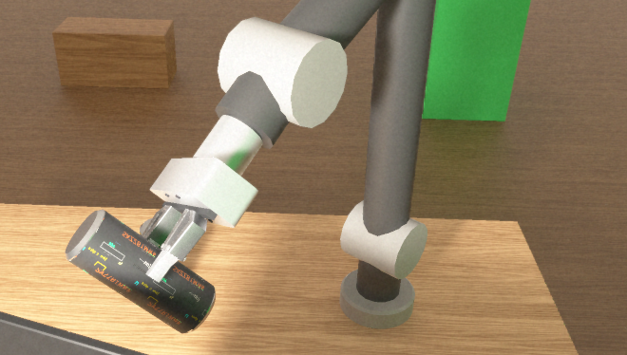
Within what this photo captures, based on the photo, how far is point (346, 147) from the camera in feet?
9.495

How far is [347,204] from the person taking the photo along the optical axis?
250.6 cm

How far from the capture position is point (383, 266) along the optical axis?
3.113 feet

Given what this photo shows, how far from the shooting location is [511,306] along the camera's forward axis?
3.489 ft

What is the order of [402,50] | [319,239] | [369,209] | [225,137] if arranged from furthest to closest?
[319,239] > [369,209] > [402,50] > [225,137]

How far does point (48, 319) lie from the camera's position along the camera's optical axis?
98.8 cm

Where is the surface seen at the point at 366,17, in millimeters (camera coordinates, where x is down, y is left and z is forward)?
(-162, -53, 687)

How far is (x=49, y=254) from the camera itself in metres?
1.122

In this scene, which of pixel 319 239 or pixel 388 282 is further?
pixel 319 239

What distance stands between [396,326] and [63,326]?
1.624ft

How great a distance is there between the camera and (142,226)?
0.975 metres

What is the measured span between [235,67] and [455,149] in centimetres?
237.4

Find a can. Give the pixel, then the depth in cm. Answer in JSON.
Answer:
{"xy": [129, 268], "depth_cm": 56.9}

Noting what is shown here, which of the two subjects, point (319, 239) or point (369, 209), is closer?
point (369, 209)

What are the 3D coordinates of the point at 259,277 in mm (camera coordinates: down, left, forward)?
(164, 88, 1095)

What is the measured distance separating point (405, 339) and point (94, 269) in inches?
21.89

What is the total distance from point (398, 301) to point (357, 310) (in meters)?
0.064

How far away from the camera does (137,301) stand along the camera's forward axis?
586 mm
